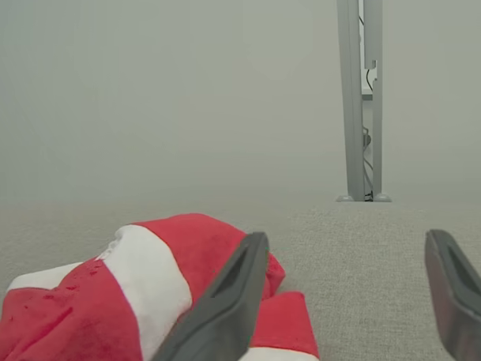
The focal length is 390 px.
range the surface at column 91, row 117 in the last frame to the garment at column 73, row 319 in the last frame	31.8 in
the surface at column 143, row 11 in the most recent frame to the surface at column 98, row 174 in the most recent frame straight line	15.3 in
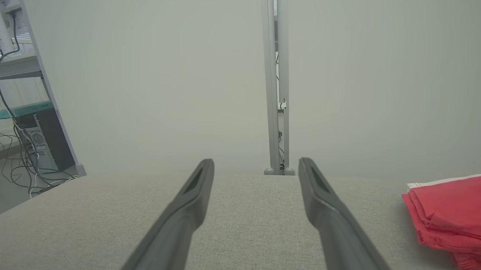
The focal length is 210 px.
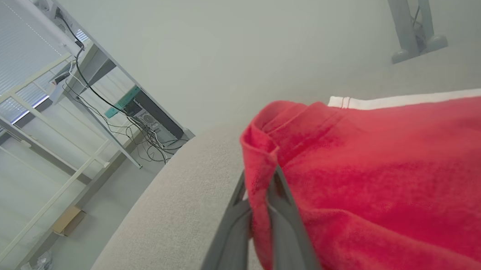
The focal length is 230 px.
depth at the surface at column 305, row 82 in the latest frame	27.7 in
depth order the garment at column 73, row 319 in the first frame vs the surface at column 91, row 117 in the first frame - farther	the surface at column 91, row 117 in the first frame
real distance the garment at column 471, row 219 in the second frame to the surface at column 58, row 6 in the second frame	50.6 in
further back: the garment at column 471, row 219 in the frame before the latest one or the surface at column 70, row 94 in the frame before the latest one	the surface at column 70, row 94 in the frame before the latest one
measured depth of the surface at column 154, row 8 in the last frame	29.6 in
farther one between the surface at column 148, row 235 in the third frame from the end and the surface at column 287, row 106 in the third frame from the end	the surface at column 287, row 106 in the third frame from the end
